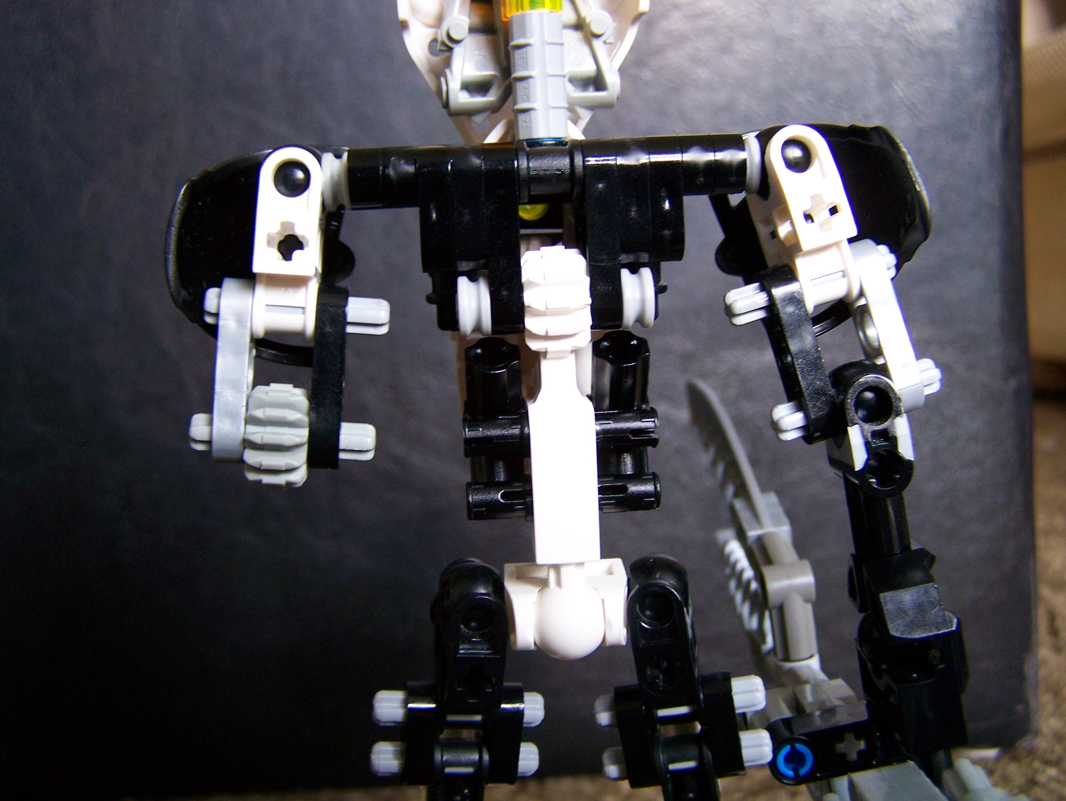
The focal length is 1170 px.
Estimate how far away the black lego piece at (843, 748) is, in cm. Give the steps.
Opposite edges: (776, 778), (901, 750)
True size ≈ 1.9 cm
Apparent size = √((901 - 776)² + (778 - 750)²) = 128 px
Depth = focal length × true size / apparent size = 1170 × 1.9 / 128 = 17.4 cm
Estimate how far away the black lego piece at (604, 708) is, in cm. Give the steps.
Opposite edges: (594, 714), (765, 691)
True size ≈ 2.4 cm
Apparent size = √((765 - 594)² + (714 - 691)²) = 173 px
Depth = focal length × true size / apparent size = 1170 × 2.4 / 173 = 16.2 cm
